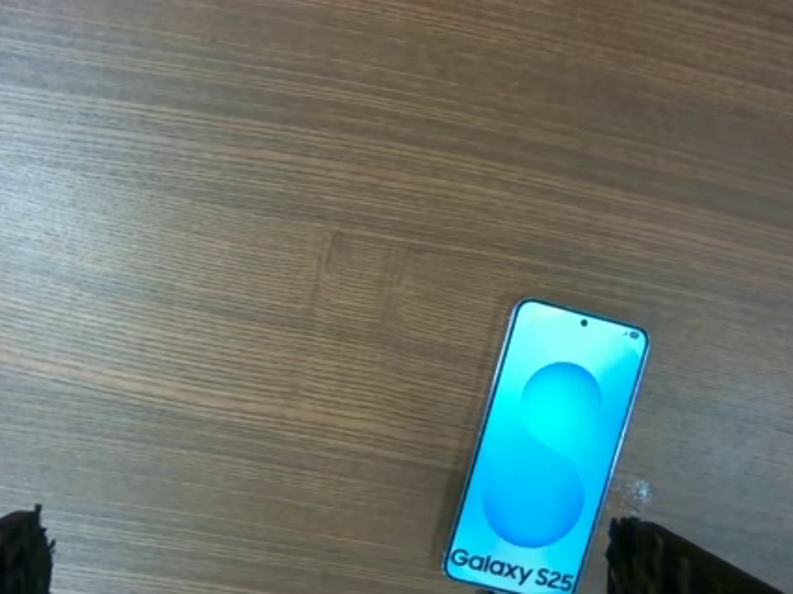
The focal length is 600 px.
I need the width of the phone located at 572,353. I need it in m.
about 0.070 m
